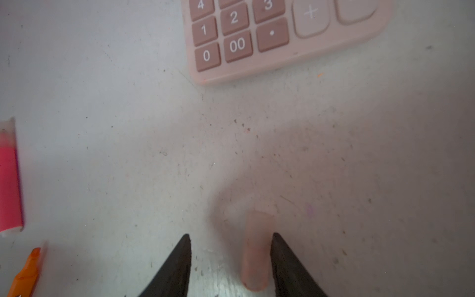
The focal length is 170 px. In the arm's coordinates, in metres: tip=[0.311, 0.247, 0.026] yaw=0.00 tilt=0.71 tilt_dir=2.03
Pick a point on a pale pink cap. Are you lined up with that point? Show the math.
Pale pink cap: pixel (256, 252)
Where the gripper would land, going straight down: (234, 234)
Gap right in the image ~ 0.015 m
Gap up in the image ~ -0.009 m
Image right, in the arm's axes = (cos(yaw), sin(yaw)) = (cos(0.00), sin(0.00)) = (1.000, 0.000)
Image up, in the arm's axes = (-sin(yaw), cos(yaw)) = (0.000, 1.000)
Move = gap right * image right + gap up * image up = 0.015 * (1.000, 0.000) + (-0.009) * (0.000, 1.000) = (0.015, -0.009) m
Target = tip + move = (0.311, 0.247) + (0.015, -0.009) = (0.326, 0.238) m
Distance to move = sqrt(0.015**2 + (-0.009)**2) = 0.017 m
Lined up (within 0.02 m)? 0.017 < 0.02, so yes
